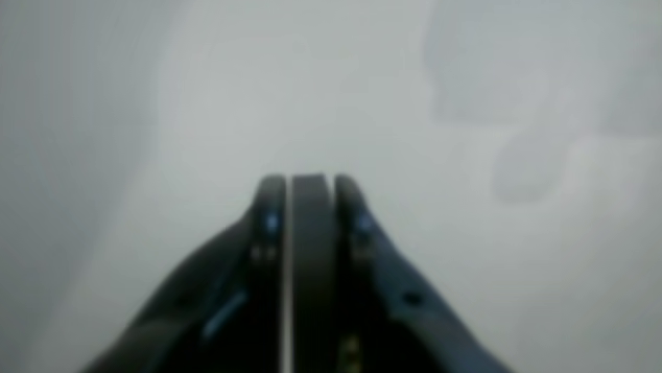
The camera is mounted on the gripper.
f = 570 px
Which is nearest the camera out of the spot at pixel x=326, y=296 and the spot at pixel x=507, y=57?
the spot at pixel x=326, y=296
Of the spot at pixel x=594, y=177 and the spot at pixel x=169, y=328, which is a longer way from the camera?
the spot at pixel x=594, y=177
Estimate the distance between the camera and the spot at pixel x=394, y=117.
18.8 cm
Estimate how far from the lens the spot at pixel x=46, y=119 is.
19.8 cm
What's the range from the camera to the spot at pixel x=375, y=85?
19.0 cm
Estimate how far the spot at pixel x=507, y=57 lies from the spot at pixel x=326, y=296 in the physical scene.
12.2 cm
